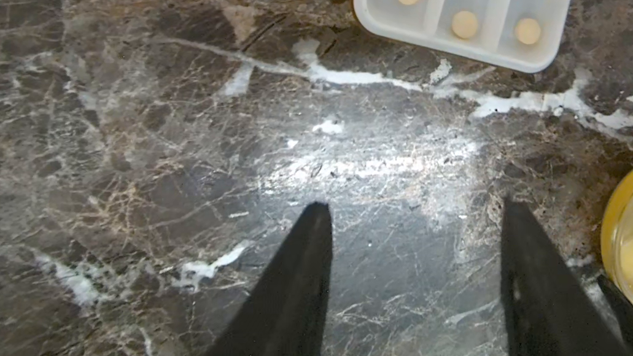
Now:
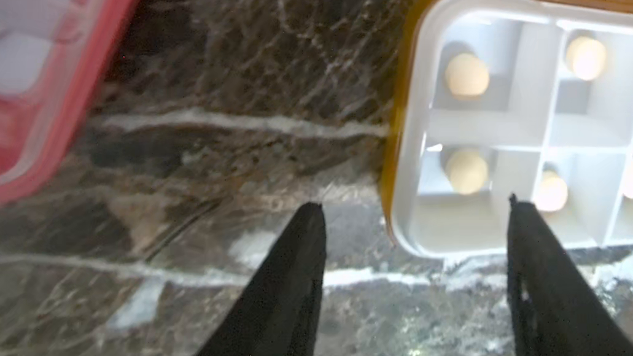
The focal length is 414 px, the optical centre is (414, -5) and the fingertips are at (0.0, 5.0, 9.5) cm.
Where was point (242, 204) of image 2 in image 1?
[299, 19]
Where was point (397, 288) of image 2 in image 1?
[399, 91]
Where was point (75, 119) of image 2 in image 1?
out of view
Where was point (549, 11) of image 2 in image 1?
out of view
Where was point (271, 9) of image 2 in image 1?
out of view
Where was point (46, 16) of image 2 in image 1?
out of view
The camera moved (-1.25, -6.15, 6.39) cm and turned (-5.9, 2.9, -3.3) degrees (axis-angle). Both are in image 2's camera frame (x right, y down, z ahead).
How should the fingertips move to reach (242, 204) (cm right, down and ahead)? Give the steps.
Match in image 1: (299, 19)
Lens distortion: small
Corrected for the turn = (299, 19) rotated by (5.9, -2.9, 3.3) degrees = (276, -31)
Disparity in y = -31 - 204 = -235 px
Pixels from centre = -31 - (-5) = -26 px
Depth = (focal length * move down - pixels from centre * move ahead) / disparity = (414 * (-6.15) - (-26) * 6.39) / (-235) = (-2546.1 - (-166.14)) / (-235) = -2379.96 / (-235) = 10.1 cm
Right of the camera: about -4.2 cm
Down from the camera: about 4.8 cm
From the fingertips = (right, down, depth) - fingertips = (-4.2, 4.8, 10.1) - (0.0, 5.0, 9.5) = (-4.2, -0.2, 0.6) cm
If I closed now, would that point be between the fingertips? maybe
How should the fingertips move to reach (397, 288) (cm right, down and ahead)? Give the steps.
Match in image 1: (399, 91)
Lens distortion: small
Corrected for the turn = (399, 91) rotated by (5.9, -2.9, 3.3) degrees = (374, 46)
Disparity in y = 46 - 288 = -242 px
Pixels from centre = 46 - (-5) = 51 px
Depth = (focal length * move down - pixels from centre * move ahead) / disparity = (414 * (-6.15) - 51 * 6.39) / (-242) = (-2546.1 - 325.89) / (-242) = -2871.99 / (-242) = 11.9 cm
Right of the camera: about -0.5 cm
Down from the camera: about 7.9 cm
From the fingertips = (right, down, depth) - fingertips = (-0.5, 7.9, 11.9) - (0.0, 5.0, 9.5) = (-0.5, 2.9, 2.4) cm
If I closed now, would that point be between the fingertips? no
